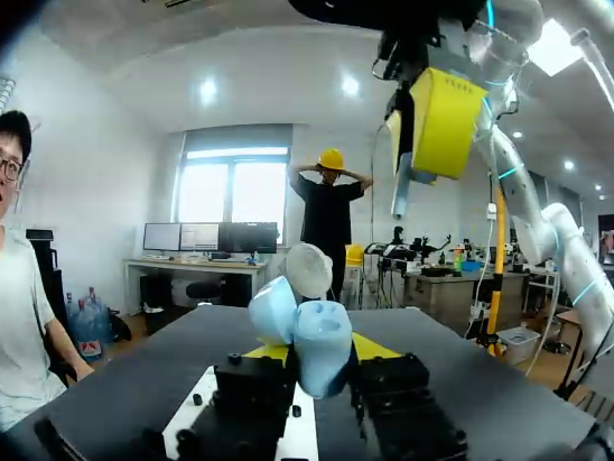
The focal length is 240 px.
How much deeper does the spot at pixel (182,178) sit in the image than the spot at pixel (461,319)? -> 1.61 m.
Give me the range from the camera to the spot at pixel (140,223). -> 2.41 m.
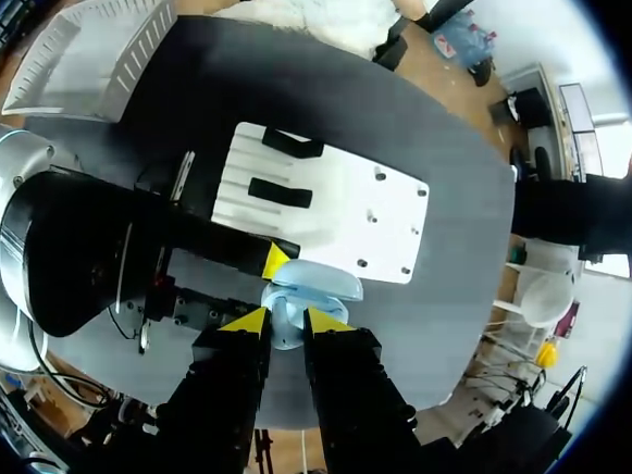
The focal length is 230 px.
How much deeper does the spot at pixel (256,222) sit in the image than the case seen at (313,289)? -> 0.16 m.
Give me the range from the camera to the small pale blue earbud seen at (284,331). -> 0.11 m.
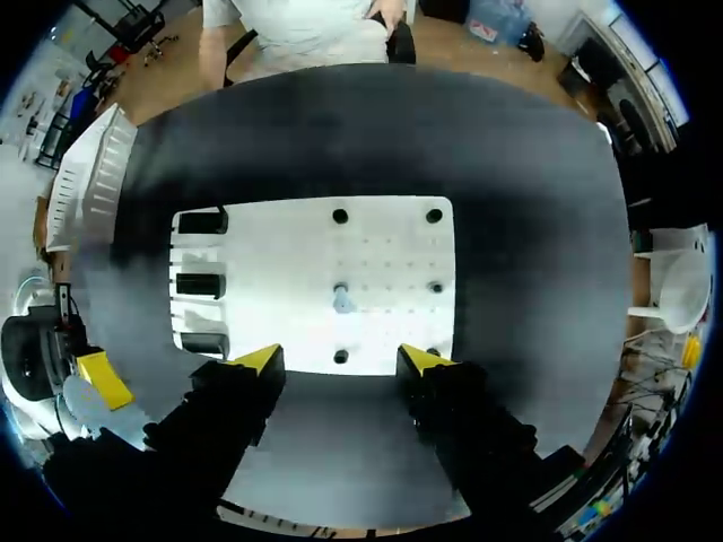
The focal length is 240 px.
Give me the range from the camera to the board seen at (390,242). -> 0.20 m.
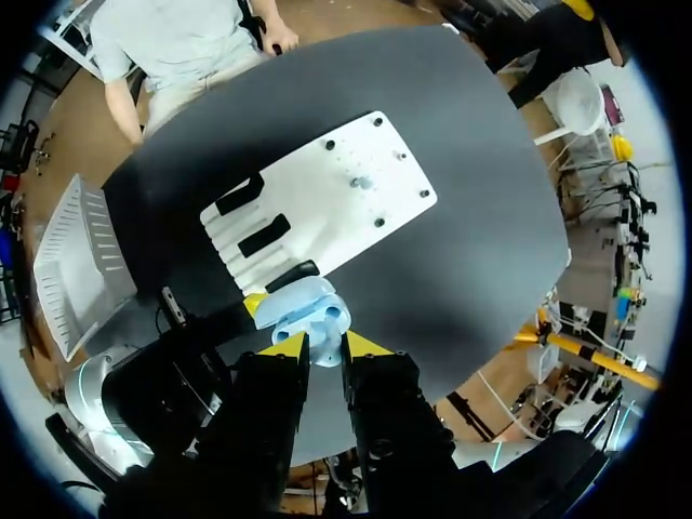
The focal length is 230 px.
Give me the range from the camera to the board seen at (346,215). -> 0.29 m.
